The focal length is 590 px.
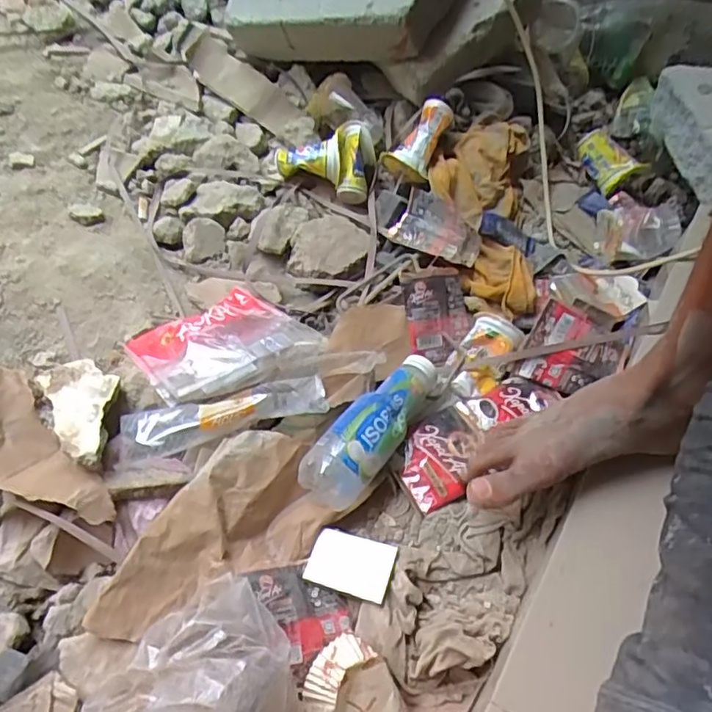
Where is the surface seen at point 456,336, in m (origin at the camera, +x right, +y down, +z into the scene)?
(0.118, -0.023, 0.684)

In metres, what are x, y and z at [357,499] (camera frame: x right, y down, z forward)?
(0.001, 0.133, 0.543)

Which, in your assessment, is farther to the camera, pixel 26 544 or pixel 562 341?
pixel 562 341

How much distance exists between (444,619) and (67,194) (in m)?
0.63

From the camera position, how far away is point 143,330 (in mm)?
615

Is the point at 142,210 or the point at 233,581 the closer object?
the point at 233,581

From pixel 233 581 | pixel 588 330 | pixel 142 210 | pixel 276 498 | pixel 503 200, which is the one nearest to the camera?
pixel 233 581

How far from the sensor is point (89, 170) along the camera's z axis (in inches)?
28.58

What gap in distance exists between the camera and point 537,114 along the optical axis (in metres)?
0.83

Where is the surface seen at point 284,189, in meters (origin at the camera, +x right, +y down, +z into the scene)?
(-0.093, -0.216, 0.762)

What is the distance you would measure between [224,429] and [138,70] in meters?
0.56

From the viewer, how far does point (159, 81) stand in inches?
31.64

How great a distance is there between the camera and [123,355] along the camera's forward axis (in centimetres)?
59.7

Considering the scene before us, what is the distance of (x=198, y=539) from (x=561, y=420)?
0.33 metres

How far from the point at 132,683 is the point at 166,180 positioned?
1.834ft

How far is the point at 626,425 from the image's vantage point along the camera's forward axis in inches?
19.14

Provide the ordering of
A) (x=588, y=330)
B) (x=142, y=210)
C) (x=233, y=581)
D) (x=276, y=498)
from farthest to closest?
(x=142, y=210) > (x=588, y=330) > (x=276, y=498) > (x=233, y=581)

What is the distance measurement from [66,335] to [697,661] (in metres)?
0.58

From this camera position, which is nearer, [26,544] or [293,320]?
[26,544]

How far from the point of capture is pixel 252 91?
77.9cm

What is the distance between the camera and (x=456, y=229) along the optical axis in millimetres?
719

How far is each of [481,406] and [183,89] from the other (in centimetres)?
58.4

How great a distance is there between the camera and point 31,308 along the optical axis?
598mm
